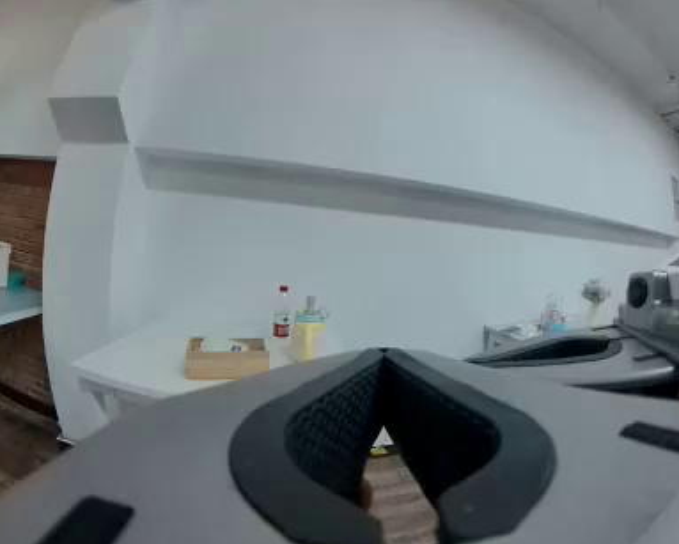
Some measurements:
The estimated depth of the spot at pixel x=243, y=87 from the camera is 90.0 centimeters.
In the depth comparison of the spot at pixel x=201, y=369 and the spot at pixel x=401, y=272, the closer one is the spot at pixel x=201, y=369.
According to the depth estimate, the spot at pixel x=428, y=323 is 127.8 centimeters from the camera.
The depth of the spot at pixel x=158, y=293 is 109.8 centimeters.
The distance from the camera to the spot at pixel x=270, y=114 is 92.5 centimeters.
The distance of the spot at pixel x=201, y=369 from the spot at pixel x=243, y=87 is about 100.4 centimeters.
